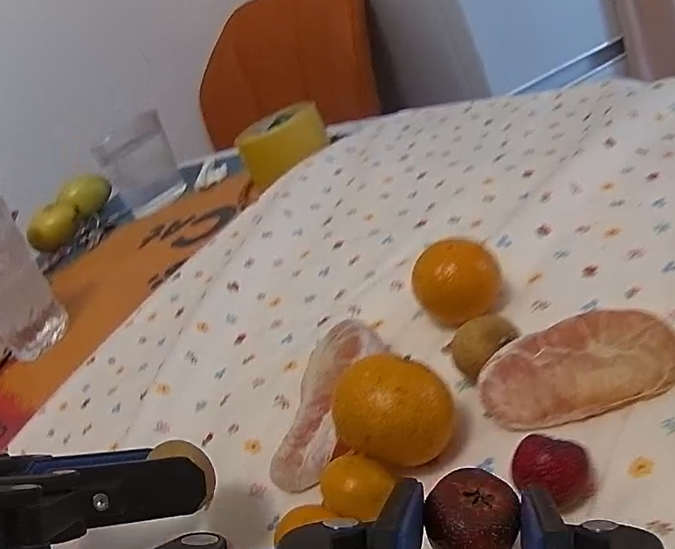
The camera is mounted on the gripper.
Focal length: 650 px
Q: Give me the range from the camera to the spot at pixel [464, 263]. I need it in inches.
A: 10.7 inches
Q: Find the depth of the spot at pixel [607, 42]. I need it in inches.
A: 41.7 inches
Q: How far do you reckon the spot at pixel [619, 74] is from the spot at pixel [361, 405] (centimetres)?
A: 108.3 centimetres
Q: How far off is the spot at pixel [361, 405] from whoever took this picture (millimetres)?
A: 219 millimetres
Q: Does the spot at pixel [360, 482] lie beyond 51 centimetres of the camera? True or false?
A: false
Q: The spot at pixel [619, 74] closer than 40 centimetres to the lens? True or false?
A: false
